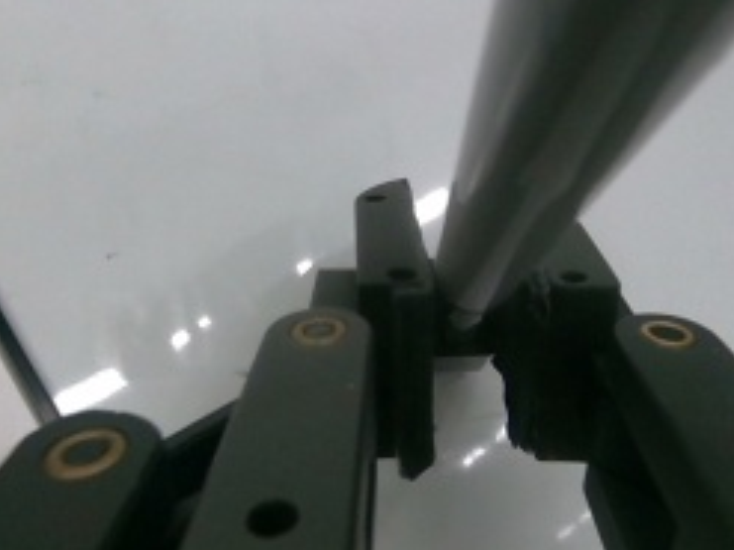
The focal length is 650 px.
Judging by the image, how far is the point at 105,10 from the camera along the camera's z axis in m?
0.12

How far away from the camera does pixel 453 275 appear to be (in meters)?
0.09

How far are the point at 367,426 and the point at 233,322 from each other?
0.05 meters

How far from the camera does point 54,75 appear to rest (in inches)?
4.55

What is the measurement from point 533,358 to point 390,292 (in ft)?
0.07

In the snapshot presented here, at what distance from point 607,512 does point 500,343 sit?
3.1cm

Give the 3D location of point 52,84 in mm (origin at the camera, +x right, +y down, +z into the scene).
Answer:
(-54, -32, 115)

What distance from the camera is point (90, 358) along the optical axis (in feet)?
0.34

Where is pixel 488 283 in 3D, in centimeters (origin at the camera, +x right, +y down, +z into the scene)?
(1.6, 0.1, 8.4)

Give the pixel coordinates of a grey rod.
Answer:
(557, 108)

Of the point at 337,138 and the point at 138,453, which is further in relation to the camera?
the point at 337,138

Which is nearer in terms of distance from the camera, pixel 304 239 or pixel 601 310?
pixel 601 310

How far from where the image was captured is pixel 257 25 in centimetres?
12.7

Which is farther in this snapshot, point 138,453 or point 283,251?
point 283,251

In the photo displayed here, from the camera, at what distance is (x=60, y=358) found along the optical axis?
104 millimetres

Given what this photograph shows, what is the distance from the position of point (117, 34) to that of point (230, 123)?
2.5cm

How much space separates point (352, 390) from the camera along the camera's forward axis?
0.07 m

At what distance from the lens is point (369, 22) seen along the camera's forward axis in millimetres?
134
